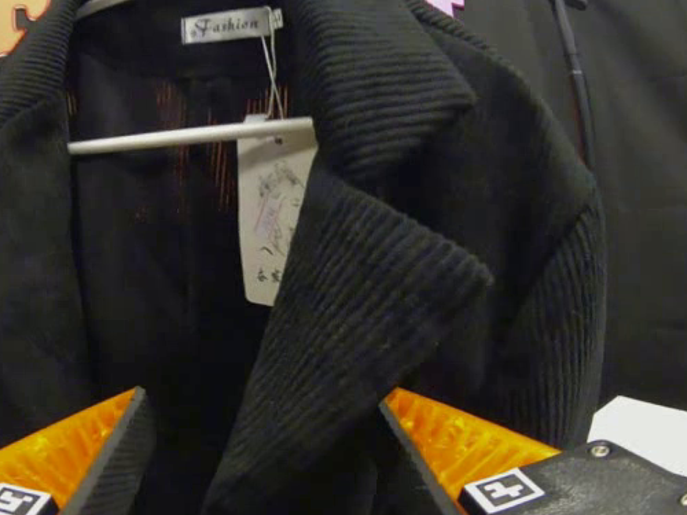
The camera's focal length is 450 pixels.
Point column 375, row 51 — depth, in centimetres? 11.7 cm
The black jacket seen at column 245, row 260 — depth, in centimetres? 22.1 cm
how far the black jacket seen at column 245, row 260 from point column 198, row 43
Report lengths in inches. 5.3 in
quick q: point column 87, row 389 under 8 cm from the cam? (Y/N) N
